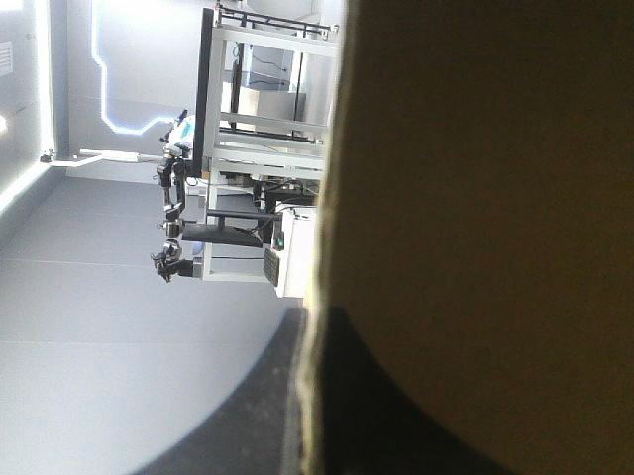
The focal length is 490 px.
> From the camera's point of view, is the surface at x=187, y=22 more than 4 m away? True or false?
True
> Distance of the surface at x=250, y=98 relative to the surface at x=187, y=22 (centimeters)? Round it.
Approximately 102 cm
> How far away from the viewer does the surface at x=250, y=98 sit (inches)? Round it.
Approximately 185 in
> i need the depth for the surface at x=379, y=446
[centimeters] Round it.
Approximately 6 cm
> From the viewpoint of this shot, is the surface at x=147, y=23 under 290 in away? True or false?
True
